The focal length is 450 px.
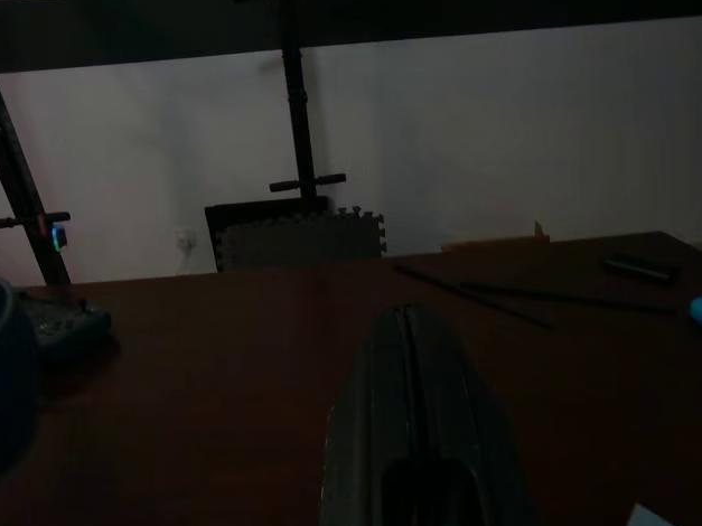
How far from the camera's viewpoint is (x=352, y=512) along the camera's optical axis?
0.063 metres

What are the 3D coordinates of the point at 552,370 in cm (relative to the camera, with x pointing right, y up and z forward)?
(17.0, -9.1, 38.9)

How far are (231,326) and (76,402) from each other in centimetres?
15.8

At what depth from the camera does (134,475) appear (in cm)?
32.6

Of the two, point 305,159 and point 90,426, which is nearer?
point 90,426

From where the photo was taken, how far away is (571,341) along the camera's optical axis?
42.3 cm

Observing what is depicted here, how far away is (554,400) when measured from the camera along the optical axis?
1.169 feet

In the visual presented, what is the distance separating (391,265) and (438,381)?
0.536 meters

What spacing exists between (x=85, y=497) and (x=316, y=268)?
1.231ft

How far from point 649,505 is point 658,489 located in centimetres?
1.5

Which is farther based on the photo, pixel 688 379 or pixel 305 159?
pixel 305 159

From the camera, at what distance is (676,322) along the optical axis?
0.435 metres

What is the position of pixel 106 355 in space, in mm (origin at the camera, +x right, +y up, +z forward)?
(-251, -95, 475)

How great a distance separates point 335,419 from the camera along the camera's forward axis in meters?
0.078

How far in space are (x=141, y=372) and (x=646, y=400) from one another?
0.434m

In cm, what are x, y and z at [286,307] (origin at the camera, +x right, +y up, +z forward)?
(-7.6, -5.1, 53.8)

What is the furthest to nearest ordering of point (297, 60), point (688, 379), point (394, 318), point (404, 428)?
point (297, 60) → point (688, 379) → point (394, 318) → point (404, 428)

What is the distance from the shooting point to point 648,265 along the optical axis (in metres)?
0.522

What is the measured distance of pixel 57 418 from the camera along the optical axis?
391mm

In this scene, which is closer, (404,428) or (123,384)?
(404,428)

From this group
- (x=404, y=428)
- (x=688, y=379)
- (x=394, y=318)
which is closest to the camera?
(x=404, y=428)

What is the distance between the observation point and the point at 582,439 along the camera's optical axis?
12.54 inches

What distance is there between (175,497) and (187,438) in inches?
2.16
